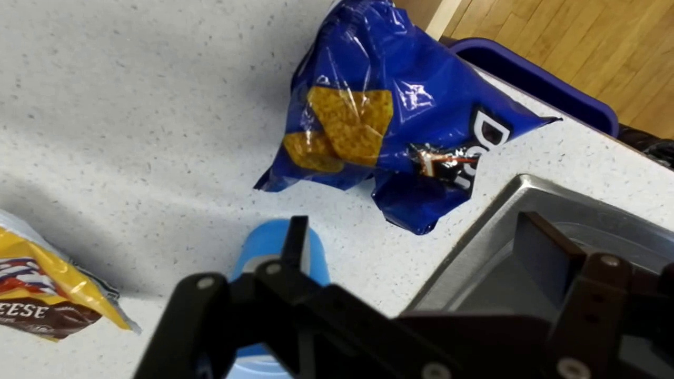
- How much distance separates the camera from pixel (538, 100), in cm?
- The distance from the camera to pixel (538, 100) is 24.4 centimeters.
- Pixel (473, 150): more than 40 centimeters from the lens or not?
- No.
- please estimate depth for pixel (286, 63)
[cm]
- Pixel (286, 63) lies at roughly 21.4 centimeters from the camera.
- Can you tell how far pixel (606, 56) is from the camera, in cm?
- In camera coordinates, pixel (606, 56) has a depth of 111.9 centimeters.
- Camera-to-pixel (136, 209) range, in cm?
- Relative to the camera, pixel (136, 209) sits at a depth of 25.4 centimeters.
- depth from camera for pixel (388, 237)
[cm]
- From the lens, pixel (388, 237) is about 28.6 centimeters away.
